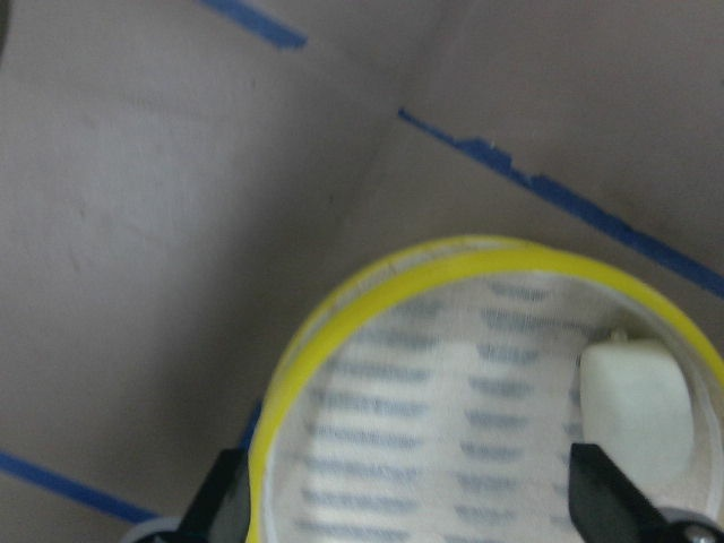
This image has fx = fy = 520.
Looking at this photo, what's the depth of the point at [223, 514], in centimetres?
About 12.0 centimetres
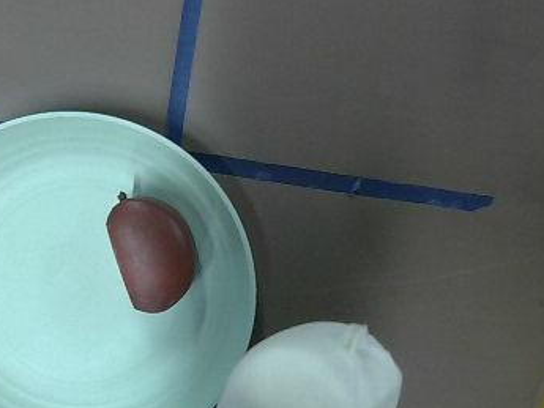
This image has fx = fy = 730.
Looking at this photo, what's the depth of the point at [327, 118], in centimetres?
About 41.9 centimetres
